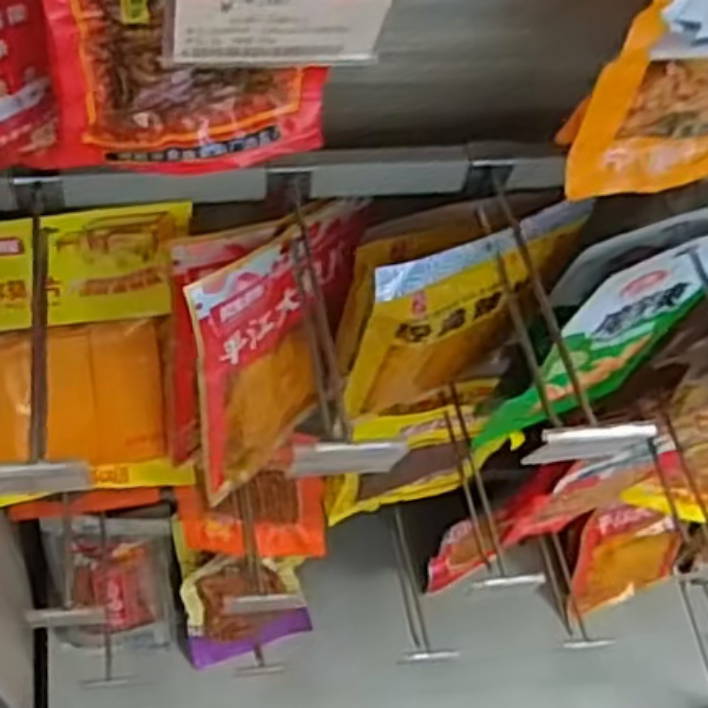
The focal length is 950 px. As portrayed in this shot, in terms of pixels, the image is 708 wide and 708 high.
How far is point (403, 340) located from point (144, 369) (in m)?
0.214

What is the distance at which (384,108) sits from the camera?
693 millimetres

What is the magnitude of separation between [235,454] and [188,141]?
0.302 m

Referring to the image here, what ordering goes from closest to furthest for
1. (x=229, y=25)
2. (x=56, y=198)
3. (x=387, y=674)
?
(x=229, y=25)
(x=56, y=198)
(x=387, y=674)

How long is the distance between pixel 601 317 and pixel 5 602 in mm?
687

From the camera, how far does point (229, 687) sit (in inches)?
48.30

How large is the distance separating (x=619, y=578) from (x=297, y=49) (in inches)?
47.95

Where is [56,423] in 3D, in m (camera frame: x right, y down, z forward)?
(-0.239, 0.055, 0.735)

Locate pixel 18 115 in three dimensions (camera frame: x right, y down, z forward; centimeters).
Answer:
(-19.4, -13.8, 53.8)

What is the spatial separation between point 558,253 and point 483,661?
78.8 cm

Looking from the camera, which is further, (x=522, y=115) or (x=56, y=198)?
(x=522, y=115)

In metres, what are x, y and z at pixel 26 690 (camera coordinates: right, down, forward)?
(-0.411, 0.426, 1.125)

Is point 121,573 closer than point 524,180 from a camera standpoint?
No

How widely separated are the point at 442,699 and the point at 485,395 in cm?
61.2

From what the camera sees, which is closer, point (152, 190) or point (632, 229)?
point (152, 190)

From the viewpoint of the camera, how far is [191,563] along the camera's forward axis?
3.763 ft

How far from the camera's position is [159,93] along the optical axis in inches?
19.87

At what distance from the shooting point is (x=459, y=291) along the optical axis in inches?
27.28

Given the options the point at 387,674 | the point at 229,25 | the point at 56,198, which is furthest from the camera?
the point at 387,674

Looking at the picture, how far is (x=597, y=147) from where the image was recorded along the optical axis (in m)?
0.594

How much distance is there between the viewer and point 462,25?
0.651m

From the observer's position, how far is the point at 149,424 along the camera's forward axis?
2.597 ft

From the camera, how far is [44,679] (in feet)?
3.913
